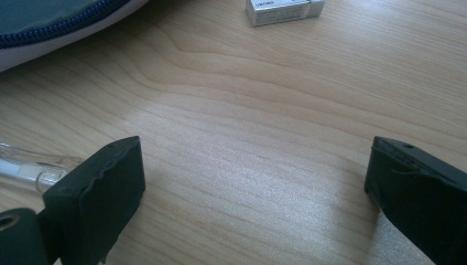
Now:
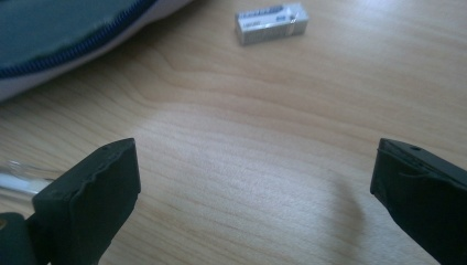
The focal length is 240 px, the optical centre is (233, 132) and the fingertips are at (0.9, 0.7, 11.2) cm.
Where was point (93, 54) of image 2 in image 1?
[91, 28]
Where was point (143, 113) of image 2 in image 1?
[146, 95]
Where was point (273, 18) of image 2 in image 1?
out of view
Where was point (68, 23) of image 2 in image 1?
out of view
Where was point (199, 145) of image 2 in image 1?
[207, 130]
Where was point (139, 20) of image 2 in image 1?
out of view
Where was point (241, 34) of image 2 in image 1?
[253, 14]
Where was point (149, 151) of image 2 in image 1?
[152, 136]
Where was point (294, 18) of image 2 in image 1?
out of view
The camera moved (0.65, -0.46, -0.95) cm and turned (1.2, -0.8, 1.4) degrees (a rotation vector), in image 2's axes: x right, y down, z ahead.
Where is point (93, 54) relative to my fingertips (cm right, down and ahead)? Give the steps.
Same point in image 1: (91, 28)
Lens distortion: small
Without the rotation = (91, 28) rotated by (-1.2, 0.8, -1.4) degrees = (94, 38)
Shift in y = 38 - 54 = -16 px
Pixels from centre = 38 - 132 = -94 px
Depth = (focal length * move down - pixels from centre * move ahead) / shift = (240 * (-0.46) - (-94) * (-0.95)) / (-16) = (-110.4 - 89.3) / (-16) = -199.7 / (-16) = 12.5 cm
Right of the camera = (x - centre x) * depth / focal length = (93 - 233) * 12.5 / 240 = -7.3 cm
Down from the camera = (y - centre y) * depth / focal length = (54 - 132) * 12.5 / 240 = -4.1 cm
From the fingertips = (right, down, depth) - fingertips = (-7.3, -4.1, 12.5) - (0.9, 0.7, 11.2) = (-8.2, -4.8, 1.3) cm
Would the fingertips close on that exact spot? no
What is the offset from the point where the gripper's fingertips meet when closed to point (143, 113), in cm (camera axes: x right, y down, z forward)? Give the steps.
Same point in image 1: (146, 95)
Lens distortion: small
Without the rotation = (146, 95) rotated by (-1.2, 0.8, -1.4) degrees = (149, 102)
Shift in y = 102 - 113 = -11 px
Pixels from centre = 102 - 132 = -30 px
Depth = (focal length * move down - pixels from centre * move ahead) / shift = (240 * (-0.46) - (-30) * (-0.95)) / (-11) = (-110.4 - 28.5) / (-11) = -138.9 / (-11) = 12.6 cm
Right of the camera = (x - centre x) * depth / focal length = (143 - 233) * 12.6 / 240 = -4.7 cm
Down from the camera = (y - centre y) * depth / focal length = (113 - 132) * 12.6 / 240 = -1.0 cm
From the fingertips = (right, down, depth) - fingertips = (-4.7, -1.0, 12.6) - (0.9, 0.7, 11.2) = (-5.6, -1.7, 1.4) cm
Would the fingertips close on that exact spot? no
